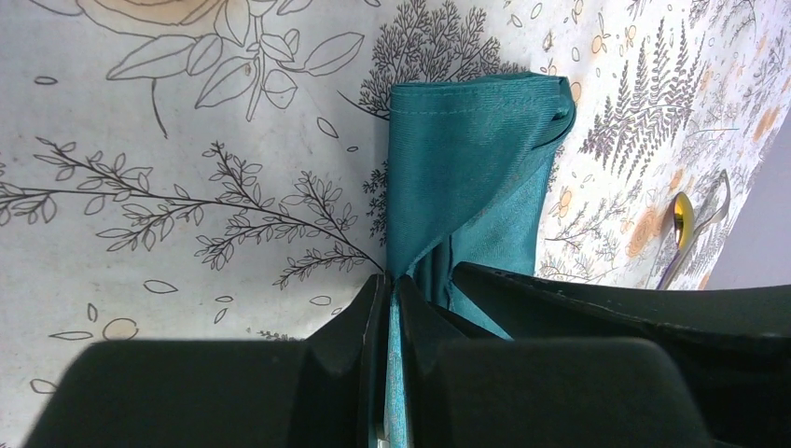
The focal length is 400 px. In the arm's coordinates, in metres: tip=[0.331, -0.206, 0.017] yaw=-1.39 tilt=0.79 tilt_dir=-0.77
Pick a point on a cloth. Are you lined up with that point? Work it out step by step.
Cloth: at (478, 130)
Where the gripper would land if lowered straight down: (391, 278)
Error right in the picture ~ 0.027 m
Error up in the picture ~ 0.053 m
Picture right, in the arm's axes = (cos(yaw), sin(yaw)) = (cos(-1.39), sin(-1.39)) = (0.180, -0.984)
Picture up, in the arm's axes = (-sin(yaw), cos(yaw)) = (0.984, 0.180)
Move = error right * picture right + error up * picture up = 0.027 * (0.180, -0.984) + 0.053 * (0.984, 0.180) = (0.057, -0.017) m
Target = tip + move = (0.331, -0.206) + (0.057, -0.017) = (0.388, -0.223) m
Length of the move = sqrt(0.057**2 + (-0.017)**2) = 0.059 m
Lined up (within 0.02 m)? 0.059 >= 0.02, so no
